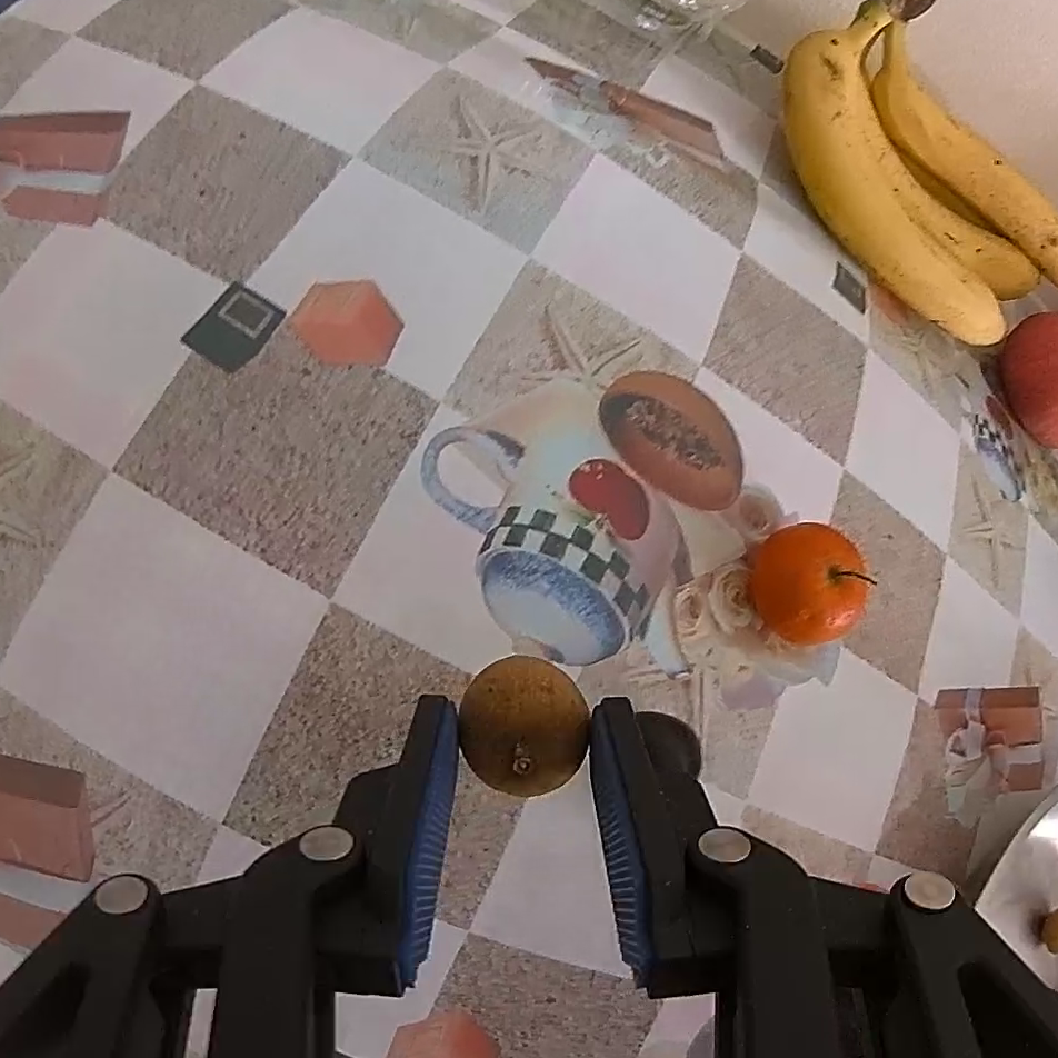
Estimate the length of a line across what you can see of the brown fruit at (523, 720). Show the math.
Physical size ≈ 2.6 cm
Endpoints: (516, 797), (530, 656)
Apparent size = √((530 − 516)² + (797 − 656)²) = 142 px
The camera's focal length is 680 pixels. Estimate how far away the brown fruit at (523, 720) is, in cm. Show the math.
Depth = focal length × physical size ÷ apparent size = 680 × 2.6 ÷ 142 = 12.5 cm
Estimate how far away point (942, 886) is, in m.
0.064
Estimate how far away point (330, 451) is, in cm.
17.1
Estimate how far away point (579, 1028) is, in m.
0.153
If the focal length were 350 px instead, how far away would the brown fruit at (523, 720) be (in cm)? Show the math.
Depth = focal length × physical size ÷ apparent size = 350 × 2.6 ÷ 142 = 6.4 cm
